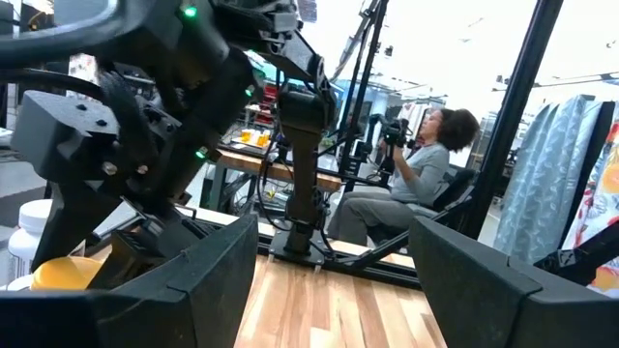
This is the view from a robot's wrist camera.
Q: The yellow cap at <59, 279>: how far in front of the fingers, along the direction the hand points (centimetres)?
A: 8.7
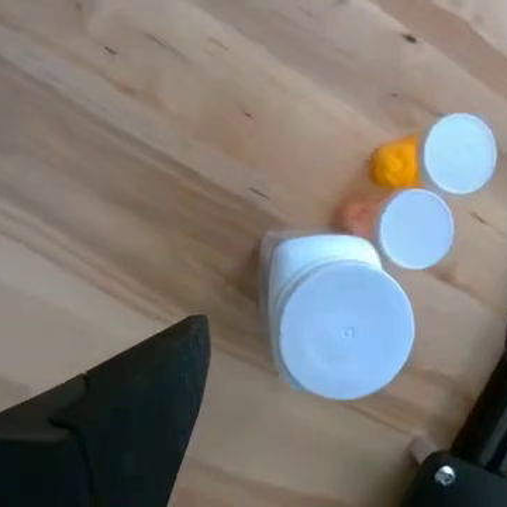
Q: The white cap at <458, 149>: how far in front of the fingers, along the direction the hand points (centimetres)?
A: 5.3
